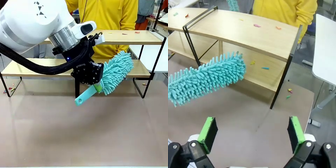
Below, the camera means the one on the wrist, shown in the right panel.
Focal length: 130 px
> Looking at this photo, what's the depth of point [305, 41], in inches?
The camera is 81.7in from point [305, 41].
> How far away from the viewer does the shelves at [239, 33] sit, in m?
0.419m.
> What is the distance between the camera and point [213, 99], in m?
Around 0.638m.
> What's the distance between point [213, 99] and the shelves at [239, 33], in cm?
Around 37.5cm, point to point.
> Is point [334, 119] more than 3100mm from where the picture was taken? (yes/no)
No
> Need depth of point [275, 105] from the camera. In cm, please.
Roughly 63.0cm.
